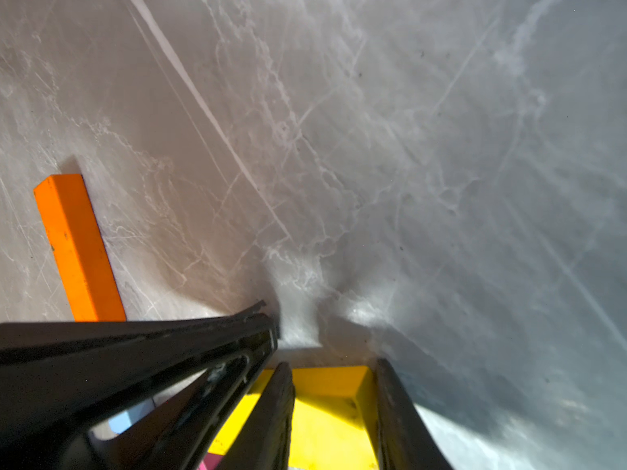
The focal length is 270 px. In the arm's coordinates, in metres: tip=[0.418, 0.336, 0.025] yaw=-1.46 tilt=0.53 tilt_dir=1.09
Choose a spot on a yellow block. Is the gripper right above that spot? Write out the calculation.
Yellow block: pixel (333, 404)
Spot straight below the gripper: (336, 376)
Offset right in the picture: about 0.002 m
Offset up in the picture: about -0.004 m
Picture right, in the arm's axes = (cos(yaw), sin(yaw)) = (cos(-1.46), sin(-1.46)) = (0.111, -0.994)
Picture up, in the arm's axes = (-sin(yaw), cos(yaw)) = (0.994, 0.111)
Move = offset right * picture right + offset up * picture up = 0.002 * (0.111, -0.994) + (-0.004) * (0.994, 0.111) = (-0.004, -0.002) m
New position = tip + move = (0.418, 0.336) + (-0.004, -0.002) = (0.414, 0.334) m
Distance to move = sqrt((-0.004)^2 + (-0.002)^2) = 0.004 m
Lined up (within 0.02 m)? 0.004 < 0.02, so yes
